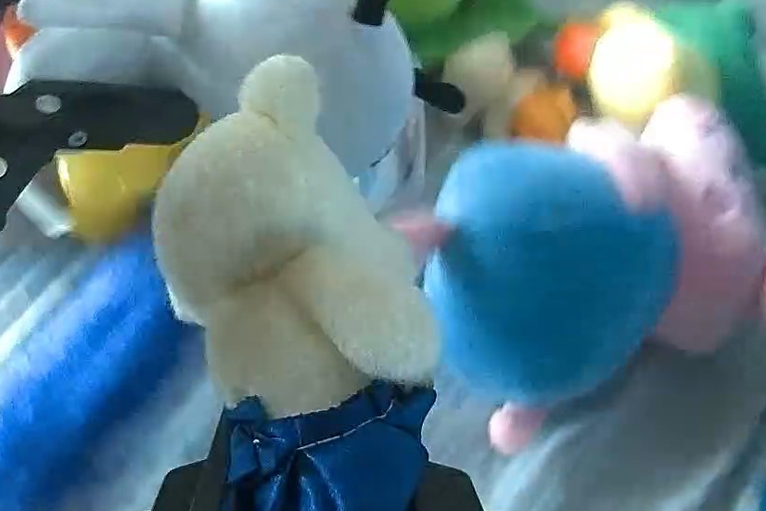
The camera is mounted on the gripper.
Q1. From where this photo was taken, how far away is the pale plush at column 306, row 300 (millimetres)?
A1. 95 mm

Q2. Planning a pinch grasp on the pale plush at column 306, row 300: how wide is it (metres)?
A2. 0.039 m

